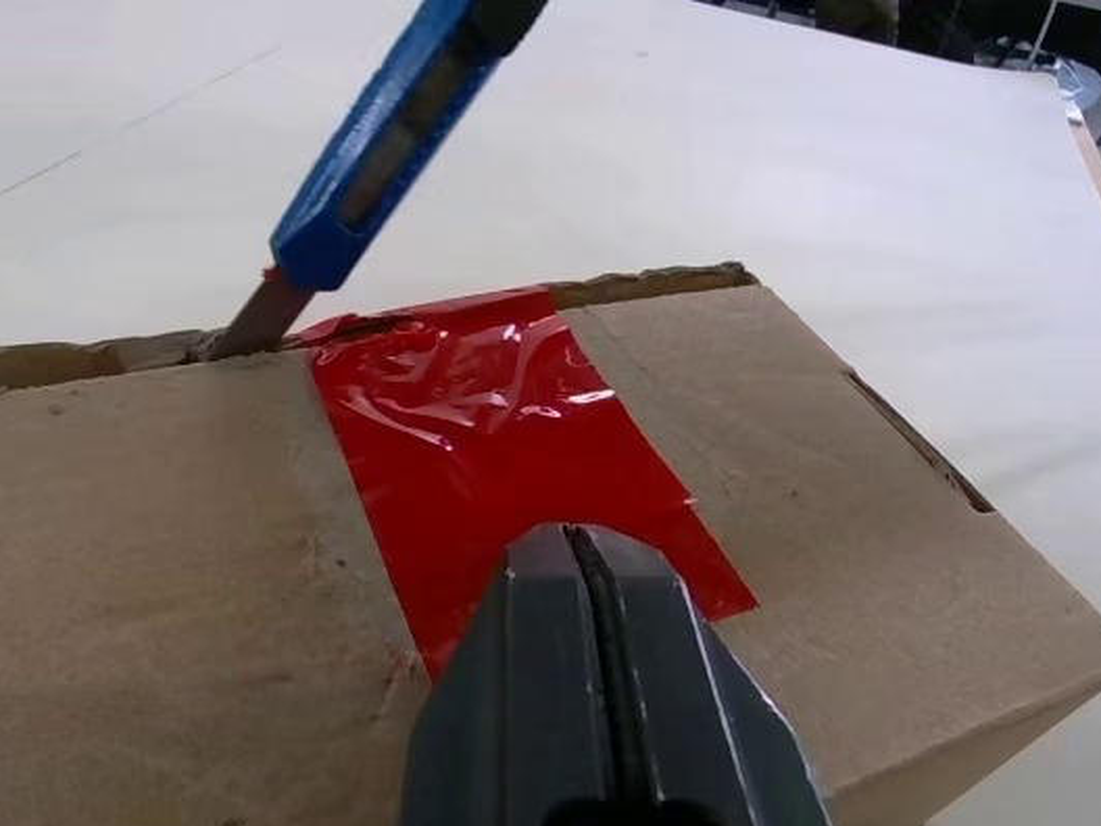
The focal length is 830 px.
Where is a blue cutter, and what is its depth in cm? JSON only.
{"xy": [453, 42], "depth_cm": 11.4}
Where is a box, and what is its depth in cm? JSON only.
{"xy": [165, 683], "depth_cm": 9.6}
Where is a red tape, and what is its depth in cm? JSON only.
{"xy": [480, 428], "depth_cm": 13.0}
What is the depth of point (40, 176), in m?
0.298
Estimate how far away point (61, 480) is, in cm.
11.4
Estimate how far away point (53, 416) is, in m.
0.123
